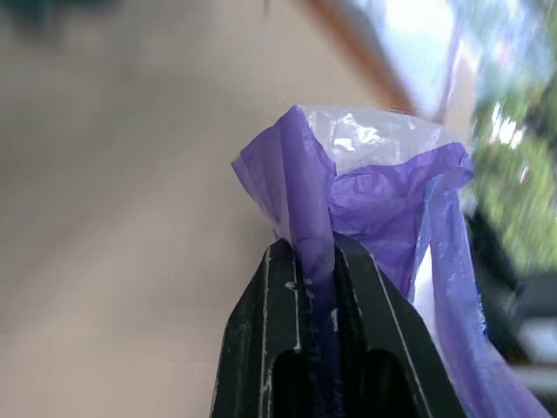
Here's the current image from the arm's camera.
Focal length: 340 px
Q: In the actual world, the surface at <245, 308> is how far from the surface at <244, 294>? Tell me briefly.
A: Somewhere around 4 mm.
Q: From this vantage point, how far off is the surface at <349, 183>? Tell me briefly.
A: The depth is 108 mm.
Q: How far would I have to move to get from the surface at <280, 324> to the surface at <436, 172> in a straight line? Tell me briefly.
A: roughly 81 mm
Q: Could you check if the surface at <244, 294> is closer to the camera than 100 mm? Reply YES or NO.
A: YES
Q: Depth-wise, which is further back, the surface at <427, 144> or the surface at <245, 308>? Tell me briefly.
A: The surface at <427, 144> sits farther back.
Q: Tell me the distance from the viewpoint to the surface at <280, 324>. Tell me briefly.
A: 61 mm or so.
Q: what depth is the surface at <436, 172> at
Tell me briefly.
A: I'd estimate 113 mm.
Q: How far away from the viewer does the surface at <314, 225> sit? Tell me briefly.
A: Approximately 75 mm.
